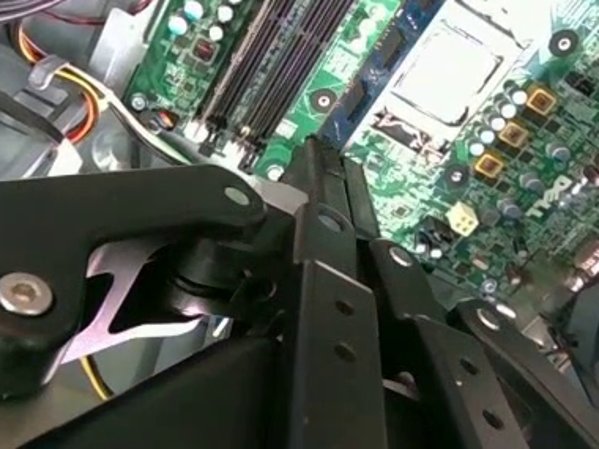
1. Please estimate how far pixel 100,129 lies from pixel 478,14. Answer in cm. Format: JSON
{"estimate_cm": 18.4}
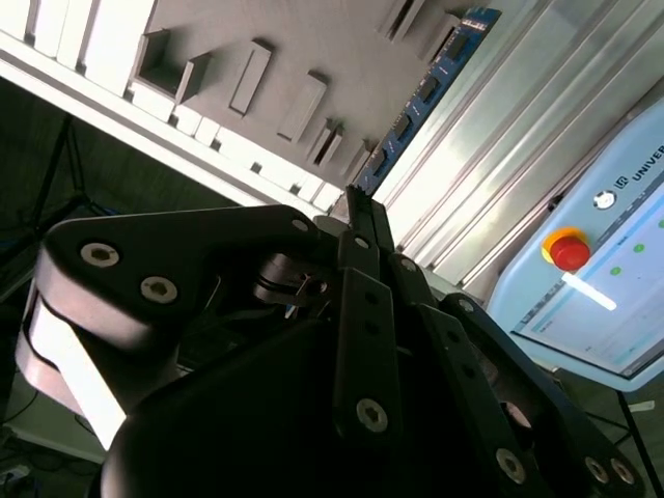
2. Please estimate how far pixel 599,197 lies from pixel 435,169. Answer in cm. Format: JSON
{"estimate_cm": 13.3}
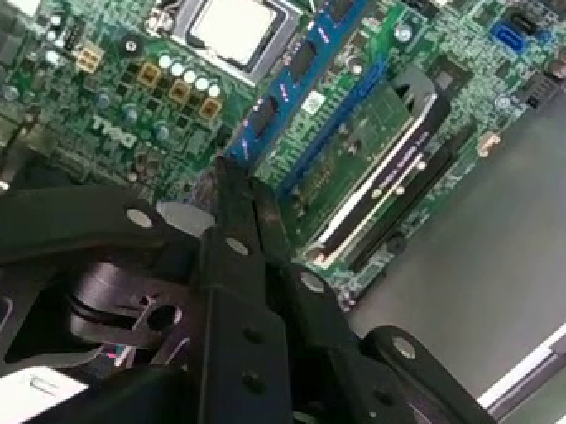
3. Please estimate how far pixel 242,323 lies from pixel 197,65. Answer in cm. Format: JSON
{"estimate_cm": 26.3}
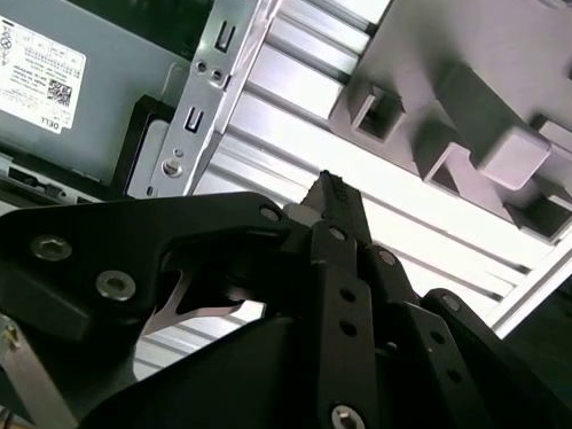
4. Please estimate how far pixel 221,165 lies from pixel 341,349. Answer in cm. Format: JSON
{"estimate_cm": 33.5}
